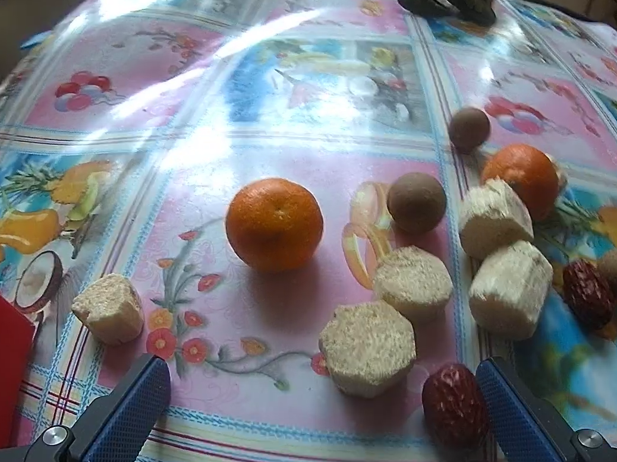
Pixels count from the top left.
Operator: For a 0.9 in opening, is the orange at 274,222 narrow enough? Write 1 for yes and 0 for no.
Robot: 0
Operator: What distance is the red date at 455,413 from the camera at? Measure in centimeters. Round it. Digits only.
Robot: 9
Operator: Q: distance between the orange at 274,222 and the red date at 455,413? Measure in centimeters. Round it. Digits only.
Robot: 8
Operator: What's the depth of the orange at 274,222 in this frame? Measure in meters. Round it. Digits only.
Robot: 0.12
